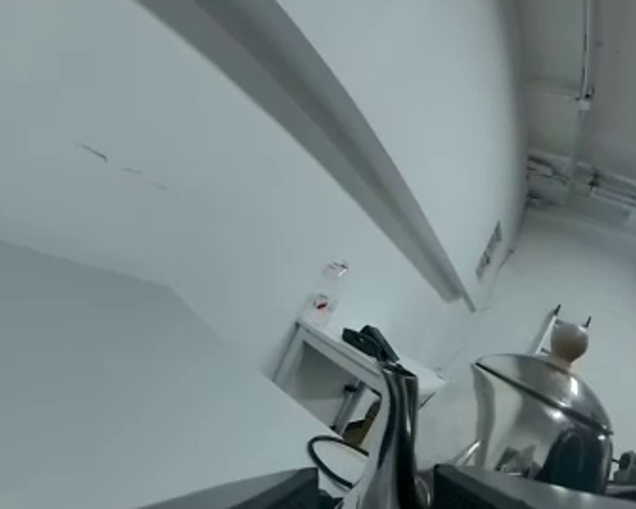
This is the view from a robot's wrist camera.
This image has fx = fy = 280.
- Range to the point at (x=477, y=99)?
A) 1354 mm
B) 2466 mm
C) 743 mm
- A)
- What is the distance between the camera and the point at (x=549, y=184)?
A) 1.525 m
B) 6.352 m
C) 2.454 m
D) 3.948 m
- C)
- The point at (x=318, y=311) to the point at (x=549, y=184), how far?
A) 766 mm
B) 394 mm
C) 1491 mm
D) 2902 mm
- D)
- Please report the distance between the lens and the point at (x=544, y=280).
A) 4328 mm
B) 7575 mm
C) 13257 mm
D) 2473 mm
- D)
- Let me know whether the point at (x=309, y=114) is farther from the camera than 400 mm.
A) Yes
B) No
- A)
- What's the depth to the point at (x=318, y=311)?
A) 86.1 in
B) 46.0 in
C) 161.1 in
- B)
